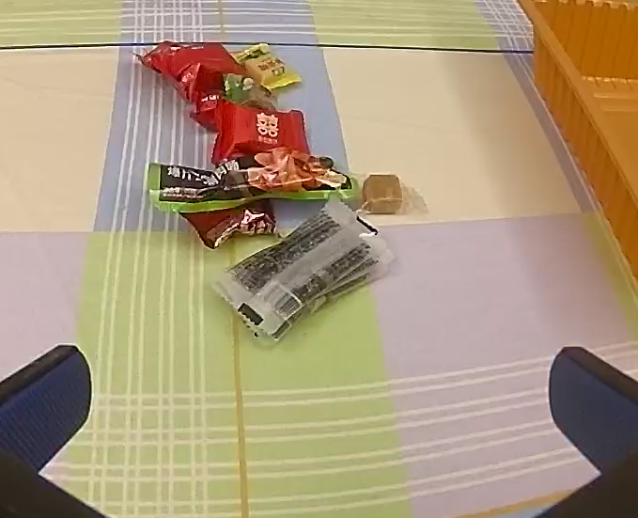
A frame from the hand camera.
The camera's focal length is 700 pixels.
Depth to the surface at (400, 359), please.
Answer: 14 inches
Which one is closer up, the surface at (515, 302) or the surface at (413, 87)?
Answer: the surface at (515, 302)
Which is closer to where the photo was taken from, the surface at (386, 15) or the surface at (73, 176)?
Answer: the surface at (73, 176)
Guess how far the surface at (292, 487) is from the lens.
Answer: 12 inches
